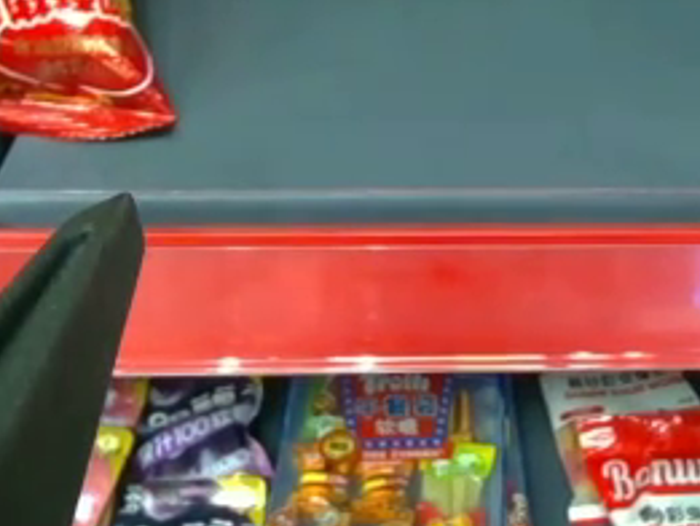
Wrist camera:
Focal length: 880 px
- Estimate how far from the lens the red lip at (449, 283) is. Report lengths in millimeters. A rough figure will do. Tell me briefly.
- About 240 mm.
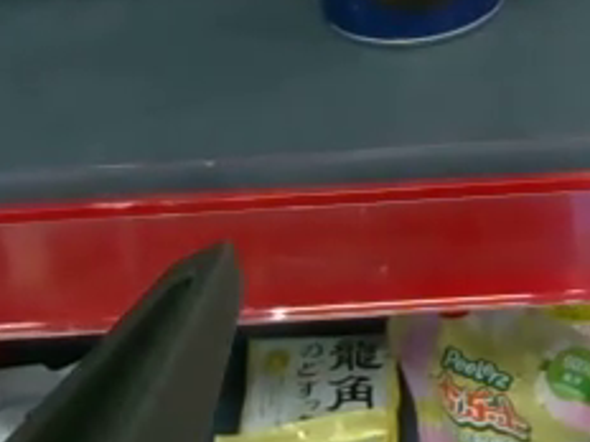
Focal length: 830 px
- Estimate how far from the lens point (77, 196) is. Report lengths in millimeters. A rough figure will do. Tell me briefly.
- About 255 mm.
